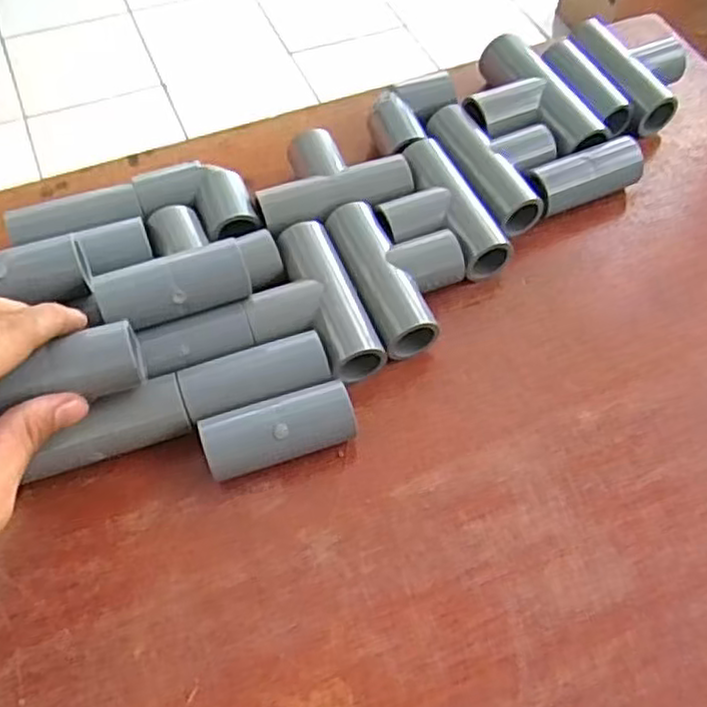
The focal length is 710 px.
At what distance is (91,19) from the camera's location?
172.6cm

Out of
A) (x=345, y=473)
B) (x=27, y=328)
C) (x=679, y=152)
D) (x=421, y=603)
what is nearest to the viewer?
(x=27, y=328)

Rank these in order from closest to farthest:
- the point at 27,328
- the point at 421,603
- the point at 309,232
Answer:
the point at 27,328
the point at 421,603
the point at 309,232

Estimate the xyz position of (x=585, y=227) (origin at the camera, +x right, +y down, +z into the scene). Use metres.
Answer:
(0.138, -0.074, 0.416)

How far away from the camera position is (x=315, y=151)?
416mm

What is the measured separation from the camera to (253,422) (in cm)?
31.3

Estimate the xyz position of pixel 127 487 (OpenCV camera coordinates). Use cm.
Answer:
(-10.4, 6.2, 32.9)

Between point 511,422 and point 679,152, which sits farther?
point 679,152

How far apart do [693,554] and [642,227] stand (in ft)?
0.653

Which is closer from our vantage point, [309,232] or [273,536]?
[273,536]

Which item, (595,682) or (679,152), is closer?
(595,682)

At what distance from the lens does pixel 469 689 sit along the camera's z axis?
28.3 centimetres

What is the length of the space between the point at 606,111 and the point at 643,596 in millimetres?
294

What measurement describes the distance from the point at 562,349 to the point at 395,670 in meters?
0.182

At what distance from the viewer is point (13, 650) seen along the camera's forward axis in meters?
0.293

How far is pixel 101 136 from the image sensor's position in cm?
146.6

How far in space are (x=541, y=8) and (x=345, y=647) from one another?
1.787 metres

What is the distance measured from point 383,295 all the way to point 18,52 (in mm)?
1626

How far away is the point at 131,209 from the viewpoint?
0.390 m

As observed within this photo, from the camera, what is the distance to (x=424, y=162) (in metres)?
0.403

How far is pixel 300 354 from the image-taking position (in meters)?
0.338

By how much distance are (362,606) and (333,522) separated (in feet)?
0.129

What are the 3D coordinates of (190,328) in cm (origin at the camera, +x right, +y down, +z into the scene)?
(-7.8, -1.2, 34.5)
